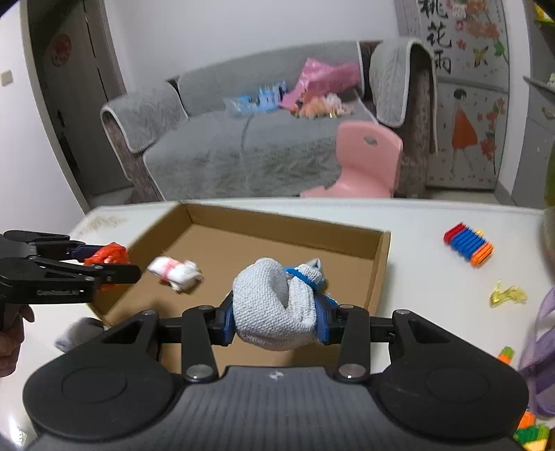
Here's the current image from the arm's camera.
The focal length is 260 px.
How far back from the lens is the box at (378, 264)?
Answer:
About 23.1 centimeters
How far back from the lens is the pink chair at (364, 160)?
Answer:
About 74.1 centimeters
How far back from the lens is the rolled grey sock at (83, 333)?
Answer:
About 22.4 centimeters
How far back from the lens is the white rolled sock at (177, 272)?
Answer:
About 29.7 centimeters
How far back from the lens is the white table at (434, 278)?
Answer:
About 25.5 centimeters
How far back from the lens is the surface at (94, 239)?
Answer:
About 47.1 centimeters
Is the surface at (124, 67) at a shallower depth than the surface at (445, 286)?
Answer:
No
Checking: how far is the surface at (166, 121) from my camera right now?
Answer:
About 133.5 centimeters
